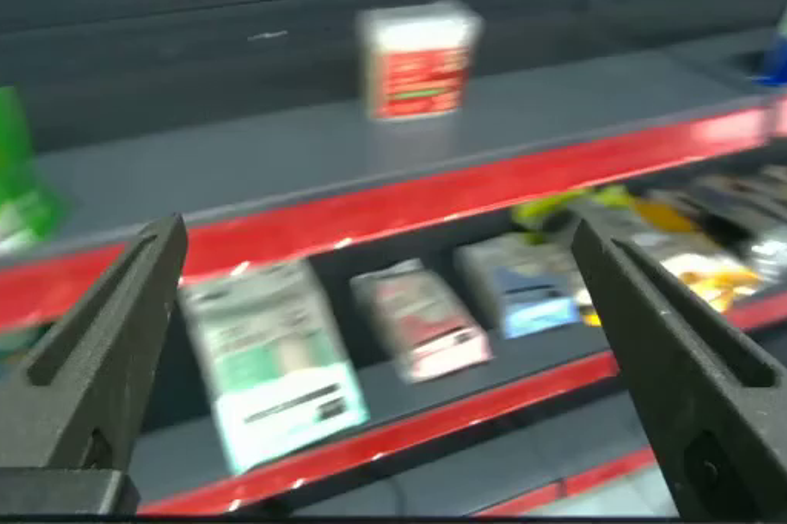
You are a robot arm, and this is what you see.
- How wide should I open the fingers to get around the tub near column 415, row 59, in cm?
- Probably around 9.4 cm.
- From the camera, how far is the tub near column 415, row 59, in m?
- I'd say 0.429 m.
